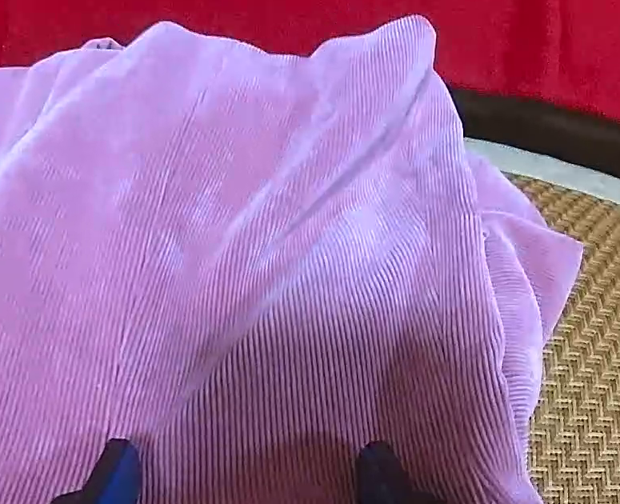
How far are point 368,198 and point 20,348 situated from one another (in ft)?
0.378

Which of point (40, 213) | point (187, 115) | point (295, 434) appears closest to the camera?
point (295, 434)

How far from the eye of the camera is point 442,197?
0.508ft

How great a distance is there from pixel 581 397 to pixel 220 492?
14.3cm

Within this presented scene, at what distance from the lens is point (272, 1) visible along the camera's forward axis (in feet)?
1.010

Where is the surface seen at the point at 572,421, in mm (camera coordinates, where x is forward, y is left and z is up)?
(161, -102, -60)

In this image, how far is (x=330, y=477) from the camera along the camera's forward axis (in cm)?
10.8

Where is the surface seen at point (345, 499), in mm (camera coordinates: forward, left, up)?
(105, -10, -57)

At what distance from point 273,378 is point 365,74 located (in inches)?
4.98

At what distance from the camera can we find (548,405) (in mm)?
166

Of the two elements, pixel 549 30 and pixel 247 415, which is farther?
pixel 549 30

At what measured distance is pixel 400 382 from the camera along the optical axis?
12.2cm

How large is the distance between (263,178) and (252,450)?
0.298 ft

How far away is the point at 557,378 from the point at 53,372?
7.03 inches

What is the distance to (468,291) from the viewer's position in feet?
0.423

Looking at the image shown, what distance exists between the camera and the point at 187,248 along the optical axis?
14.7 centimetres

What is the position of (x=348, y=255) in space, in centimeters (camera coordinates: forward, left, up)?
(14.4, -1.1, -0.1)

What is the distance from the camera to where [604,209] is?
0.258m

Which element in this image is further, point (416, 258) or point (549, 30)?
point (549, 30)

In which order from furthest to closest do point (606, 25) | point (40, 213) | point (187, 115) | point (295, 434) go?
point (606, 25)
point (187, 115)
point (40, 213)
point (295, 434)

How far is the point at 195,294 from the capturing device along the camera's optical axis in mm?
138
